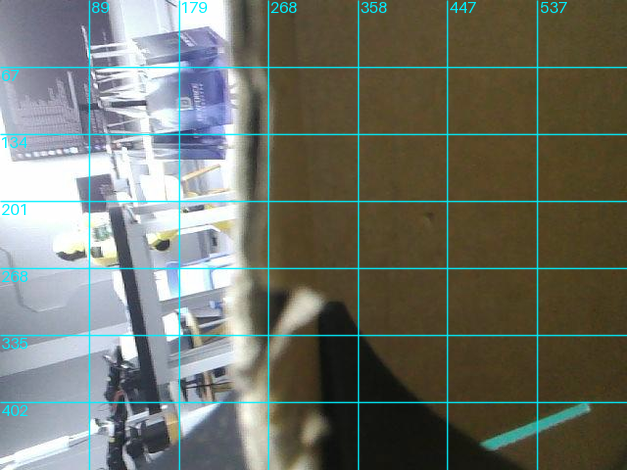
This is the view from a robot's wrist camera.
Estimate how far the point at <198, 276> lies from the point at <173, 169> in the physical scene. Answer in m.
From the point at <173, 169> to the point at <198, 276> it is 0.72 m.
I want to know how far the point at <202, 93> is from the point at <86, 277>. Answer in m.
The direct distance between the point at <202, 93> and the point at <86, 277> works out to 2.16 m.
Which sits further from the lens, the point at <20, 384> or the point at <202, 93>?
Comparing the point at <20, 384> and the point at <202, 93>, the more distant object is the point at <20, 384>.
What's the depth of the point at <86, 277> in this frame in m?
The camera sees the point at <86, 277> at a depth of 3.63 m.
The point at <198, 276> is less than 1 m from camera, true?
Nope
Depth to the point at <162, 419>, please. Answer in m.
Seen from the camera, the point at <162, 419> lies at a depth of 1.57 m.
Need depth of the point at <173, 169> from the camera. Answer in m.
Relative to the camera, the point at <173, 169> sits at a depth of 3.18 m.
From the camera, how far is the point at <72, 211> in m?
The point at <72, 211> has a depth from the camera of 3.48 m.
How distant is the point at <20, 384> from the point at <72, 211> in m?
Measured in 3D, the distance from the point at <72, 211> to the point at <20, 384> is 1.29 m.
